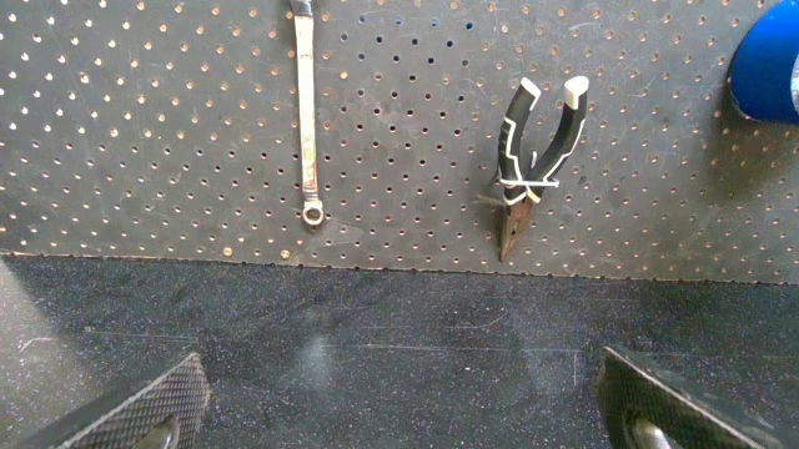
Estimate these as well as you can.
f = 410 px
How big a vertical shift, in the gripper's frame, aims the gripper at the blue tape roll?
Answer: 1.8 inches up
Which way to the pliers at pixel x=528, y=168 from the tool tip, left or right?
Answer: right
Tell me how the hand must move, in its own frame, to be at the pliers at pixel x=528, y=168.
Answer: 3.9 inches right, 1.4 inches down, 10.2 inches forward
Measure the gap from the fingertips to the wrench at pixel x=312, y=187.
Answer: 10.5 inches
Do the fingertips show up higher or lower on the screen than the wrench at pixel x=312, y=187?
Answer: lower
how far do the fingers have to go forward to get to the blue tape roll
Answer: 10.1 inches
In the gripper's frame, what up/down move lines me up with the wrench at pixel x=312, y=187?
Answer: 2.0 inches down
